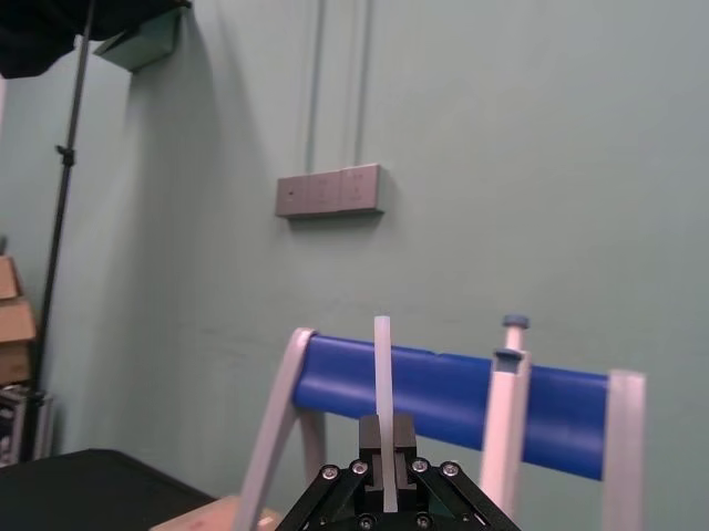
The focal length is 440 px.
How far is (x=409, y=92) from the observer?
87.2cm

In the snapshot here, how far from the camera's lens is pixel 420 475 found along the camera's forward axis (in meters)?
0.14

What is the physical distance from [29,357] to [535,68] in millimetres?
1889

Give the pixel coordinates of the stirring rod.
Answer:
[384,370]

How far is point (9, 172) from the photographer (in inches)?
84.27

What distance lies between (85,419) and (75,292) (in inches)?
18.15

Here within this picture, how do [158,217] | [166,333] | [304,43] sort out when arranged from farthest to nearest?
[158,217] > [166,333] > [304,43]

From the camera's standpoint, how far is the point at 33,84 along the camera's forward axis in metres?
2.08

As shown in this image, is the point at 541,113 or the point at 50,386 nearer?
the point at 541,113

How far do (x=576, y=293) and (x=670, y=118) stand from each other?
0.28 meters

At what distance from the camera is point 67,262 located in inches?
65.21

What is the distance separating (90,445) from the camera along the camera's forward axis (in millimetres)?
1417

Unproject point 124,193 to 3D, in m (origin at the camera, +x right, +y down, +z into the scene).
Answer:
(-0.792, -0.269, 1.466)

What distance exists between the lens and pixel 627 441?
27.3 centimetres

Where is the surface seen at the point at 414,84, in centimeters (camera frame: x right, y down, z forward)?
(11.2, -37.6, 86.7)

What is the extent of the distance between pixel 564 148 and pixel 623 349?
322 millimetres

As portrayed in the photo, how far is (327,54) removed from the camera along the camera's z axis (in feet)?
3.31

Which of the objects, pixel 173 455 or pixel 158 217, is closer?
pixel 173 455
